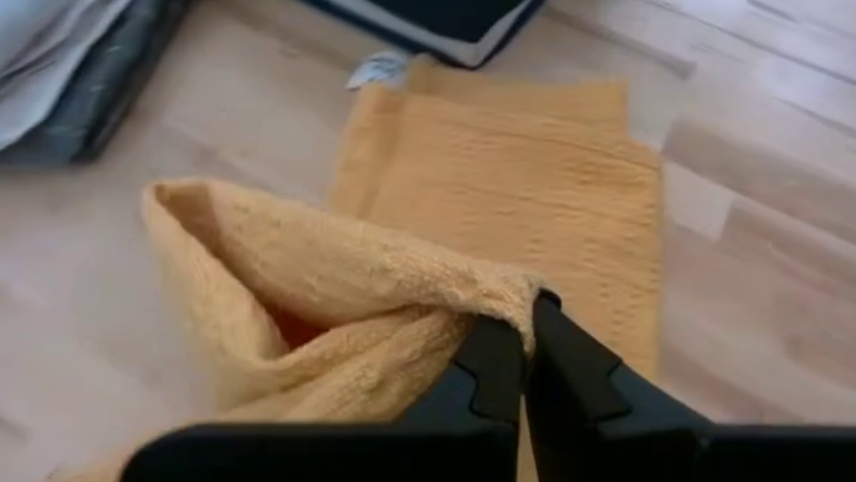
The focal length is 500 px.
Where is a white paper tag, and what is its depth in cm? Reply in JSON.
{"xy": [382, 65], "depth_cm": 34.3}
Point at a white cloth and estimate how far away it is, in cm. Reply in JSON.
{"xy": [25, 91], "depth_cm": 28.2}
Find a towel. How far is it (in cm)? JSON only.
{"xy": [365, 341], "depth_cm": 11.7}
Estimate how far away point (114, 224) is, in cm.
28.6
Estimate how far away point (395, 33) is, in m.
0.340
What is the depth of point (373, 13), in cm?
33.4
